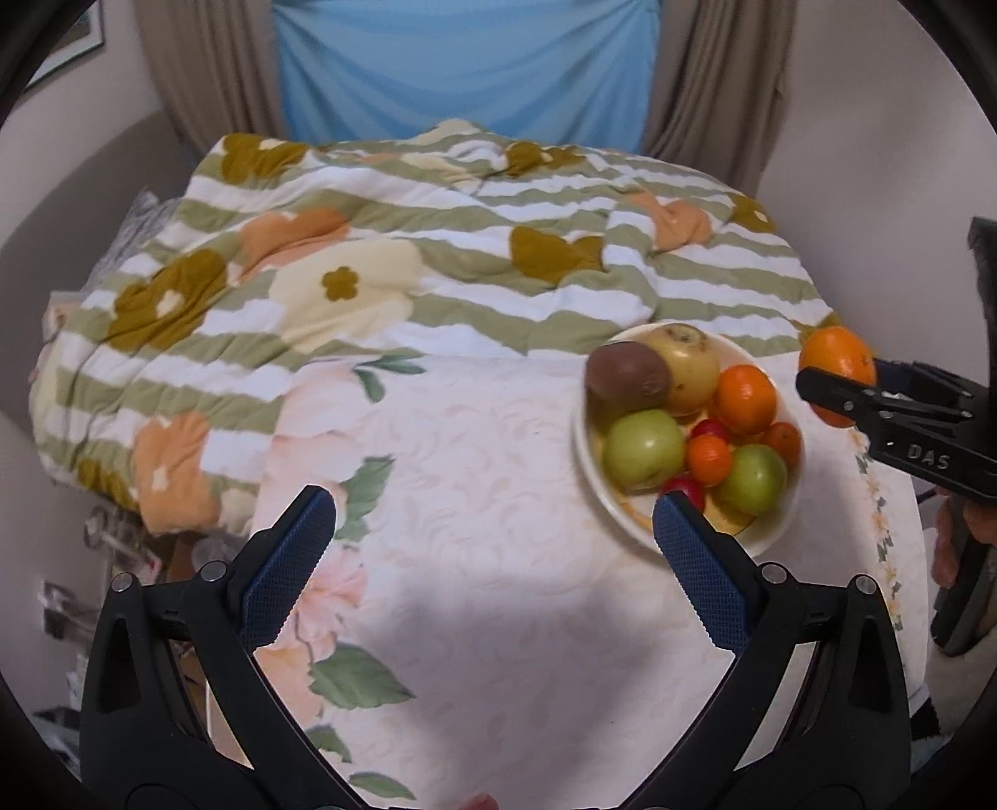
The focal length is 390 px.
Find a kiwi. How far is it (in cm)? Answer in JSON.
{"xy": [628, 375], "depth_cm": 21.7}
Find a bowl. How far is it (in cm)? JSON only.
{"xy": [583, 431], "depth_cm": 24.5}
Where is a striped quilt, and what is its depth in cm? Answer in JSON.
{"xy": [462, 240], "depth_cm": 66.3}
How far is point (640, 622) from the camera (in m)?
0.201
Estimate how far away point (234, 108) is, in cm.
80.0
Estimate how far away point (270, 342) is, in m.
0.561
